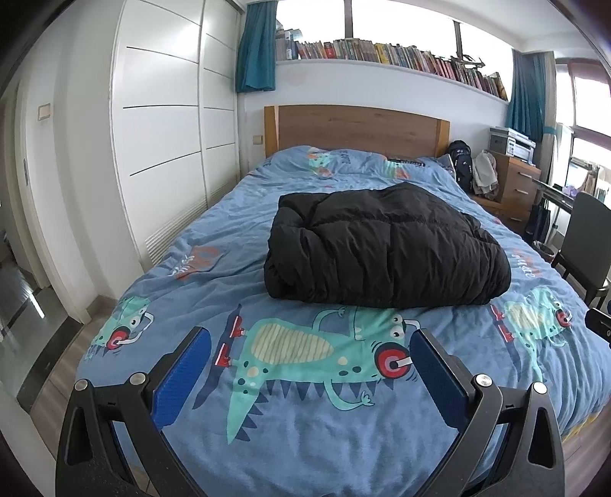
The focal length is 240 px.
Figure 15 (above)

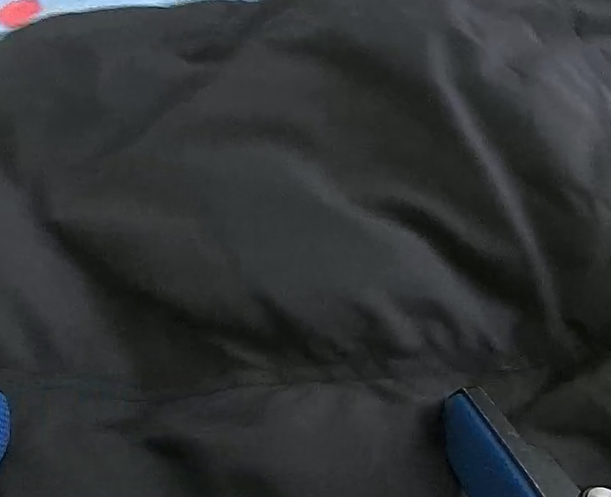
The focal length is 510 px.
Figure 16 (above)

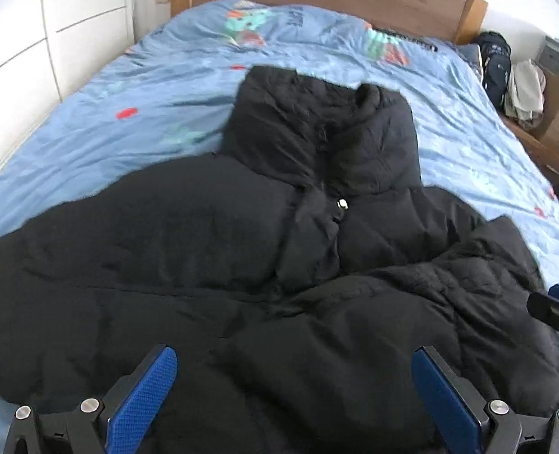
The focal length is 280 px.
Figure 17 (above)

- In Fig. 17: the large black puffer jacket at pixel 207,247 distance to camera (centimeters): 22.8
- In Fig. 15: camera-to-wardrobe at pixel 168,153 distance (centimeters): 94.3
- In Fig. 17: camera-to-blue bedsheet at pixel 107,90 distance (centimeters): 56.2
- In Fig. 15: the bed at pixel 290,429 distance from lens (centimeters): 26.3
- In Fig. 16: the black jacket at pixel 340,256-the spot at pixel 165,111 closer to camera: black jacket at pixel 340,256
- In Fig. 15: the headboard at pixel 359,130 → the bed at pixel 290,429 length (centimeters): 195.6
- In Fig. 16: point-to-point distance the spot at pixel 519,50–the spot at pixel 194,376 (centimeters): 14.7
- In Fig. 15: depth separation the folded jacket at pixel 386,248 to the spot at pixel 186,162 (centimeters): 72.3
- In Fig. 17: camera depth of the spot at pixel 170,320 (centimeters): 19.4
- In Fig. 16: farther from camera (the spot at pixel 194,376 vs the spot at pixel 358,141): spot at pixel 358,141
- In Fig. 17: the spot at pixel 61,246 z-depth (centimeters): 21.9
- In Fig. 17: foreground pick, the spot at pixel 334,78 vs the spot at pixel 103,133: spot at pixel 103,133
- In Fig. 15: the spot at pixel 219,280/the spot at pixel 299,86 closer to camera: spot at pixel 219,280
